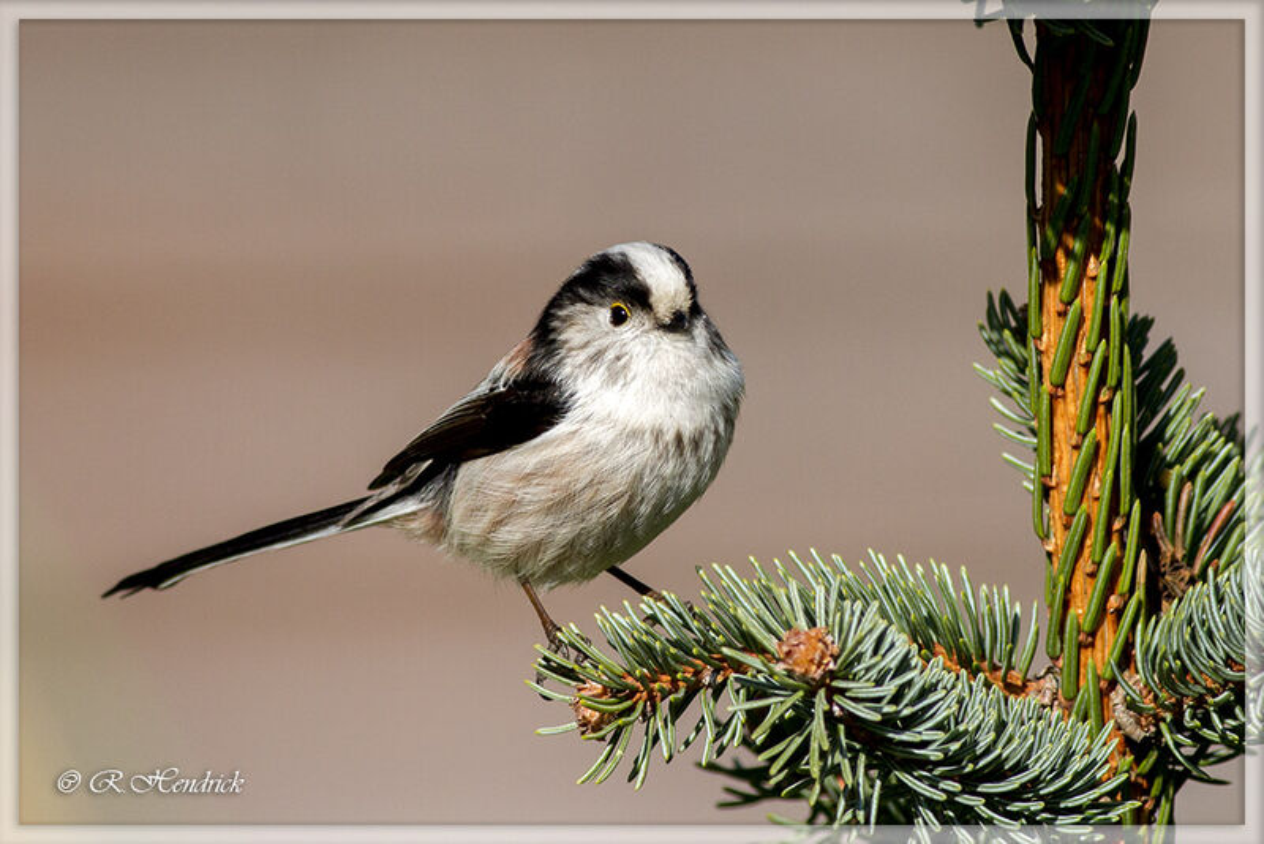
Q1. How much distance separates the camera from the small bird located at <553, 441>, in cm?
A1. 34.4 centimetres.

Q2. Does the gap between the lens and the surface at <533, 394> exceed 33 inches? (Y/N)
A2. N.

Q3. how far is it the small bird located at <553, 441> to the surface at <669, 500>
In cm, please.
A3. 2.9 centimetres.

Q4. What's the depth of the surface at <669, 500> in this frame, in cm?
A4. 33.0 centimetres.

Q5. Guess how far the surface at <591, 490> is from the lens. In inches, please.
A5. 13.1 inches.

